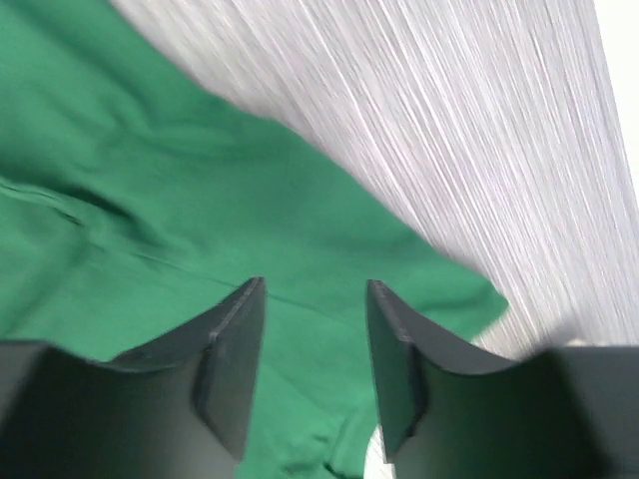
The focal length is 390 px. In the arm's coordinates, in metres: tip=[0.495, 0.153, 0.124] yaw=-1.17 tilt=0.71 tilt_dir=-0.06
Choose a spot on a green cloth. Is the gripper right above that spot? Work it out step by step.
Green cloth: at (150, 195)
Spot straight below the gripper: (257, 229)
Gap right in the image ≈ -0.059 m
Gap up in the image ≈ 0.025 m
Image right, in the arm's axes = (cos(yaw), sin(yaw)) = (cos(-1.17), sin(-1.17)) = (0.390, -0.921)
Image up, in the arm's axes = (-sin(yaw), cos(yaw)) = (0.921, 0.390)
Move = gap right × image right + gap up × image up = -0.059 × (0.390, -0.921) + 0.025 × (0.921, 0.390) = (0.000, 0.064) m
Goal = tip + move = (0.495, 0.153) + (0.000, 0.064) = (0.495, 0.217) m
Distance to move = √(0.000² + 0.064²) = 0.064 m
Lined up (within 0.02 m)? 0.064 ≥ 0.02, so no
